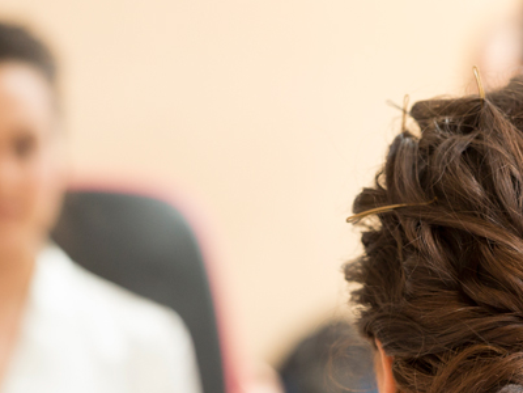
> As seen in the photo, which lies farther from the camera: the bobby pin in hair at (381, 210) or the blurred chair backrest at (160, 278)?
The blurred chair backrest
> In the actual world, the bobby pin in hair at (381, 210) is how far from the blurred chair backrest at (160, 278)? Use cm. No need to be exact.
Around 85 centimetres
